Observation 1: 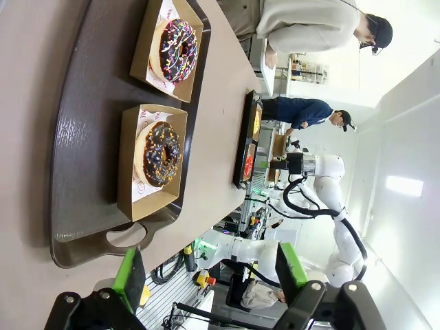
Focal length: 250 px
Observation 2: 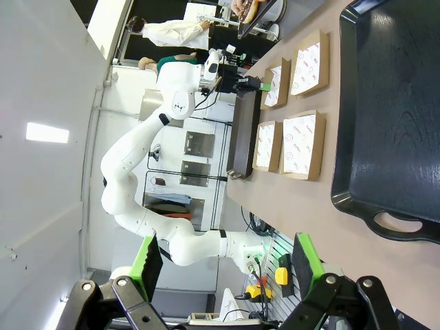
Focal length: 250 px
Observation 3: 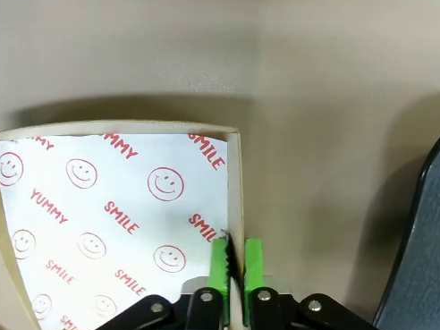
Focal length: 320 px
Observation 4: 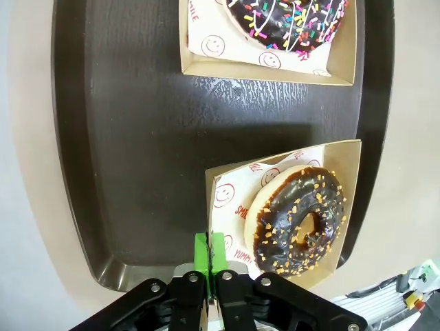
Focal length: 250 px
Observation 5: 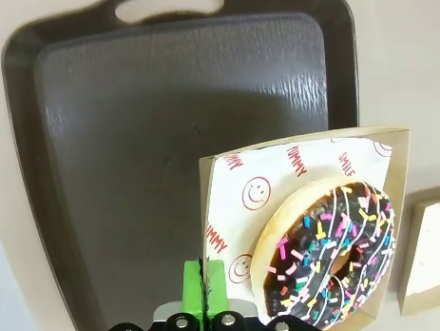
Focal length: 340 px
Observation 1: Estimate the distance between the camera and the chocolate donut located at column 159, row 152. Roughly 327 mm from the viewpoint.
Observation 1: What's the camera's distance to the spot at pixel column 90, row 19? About 203 mm from the camera.
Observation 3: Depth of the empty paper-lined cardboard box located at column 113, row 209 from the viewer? Somewhere near 153 mm.
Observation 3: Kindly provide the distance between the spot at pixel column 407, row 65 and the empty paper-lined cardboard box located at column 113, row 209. Estimated: 154 mm.
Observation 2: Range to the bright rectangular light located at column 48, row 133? Roughly 2343 mm from the viewpoint.
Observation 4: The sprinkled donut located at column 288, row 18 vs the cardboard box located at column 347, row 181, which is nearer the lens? I'd say the sprinkled donut.
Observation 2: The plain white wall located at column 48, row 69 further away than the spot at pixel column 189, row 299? nope
